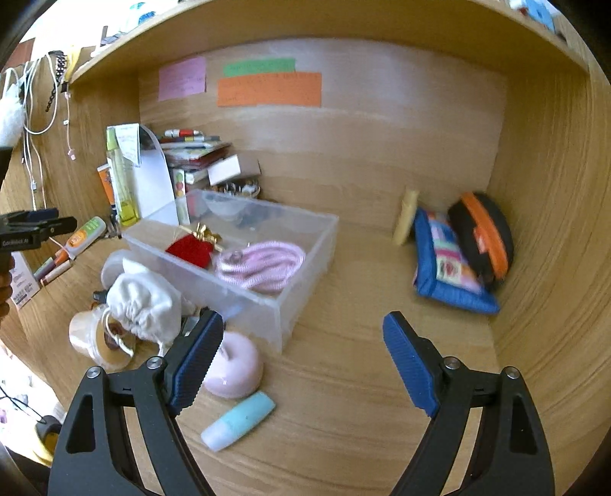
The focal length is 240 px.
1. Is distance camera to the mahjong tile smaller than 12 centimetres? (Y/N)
I can't see the mahjong tile here.
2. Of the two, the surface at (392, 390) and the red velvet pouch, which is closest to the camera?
the surface at (392, 390)
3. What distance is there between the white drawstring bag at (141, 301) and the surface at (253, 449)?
roughly 17 centimetres
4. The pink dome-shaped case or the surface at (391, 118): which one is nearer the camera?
the pink dome-shaped case
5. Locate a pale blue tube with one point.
(239, 420)
